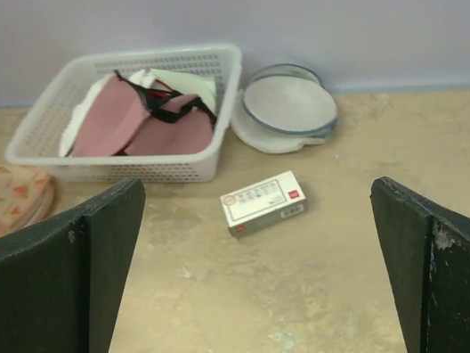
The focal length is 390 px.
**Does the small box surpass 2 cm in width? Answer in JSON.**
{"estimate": true}

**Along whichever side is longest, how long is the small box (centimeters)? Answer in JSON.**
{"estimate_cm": 11.1}

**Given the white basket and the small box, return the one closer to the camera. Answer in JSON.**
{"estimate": "small box"}

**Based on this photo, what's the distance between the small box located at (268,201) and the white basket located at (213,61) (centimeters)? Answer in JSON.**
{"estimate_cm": 29.5}

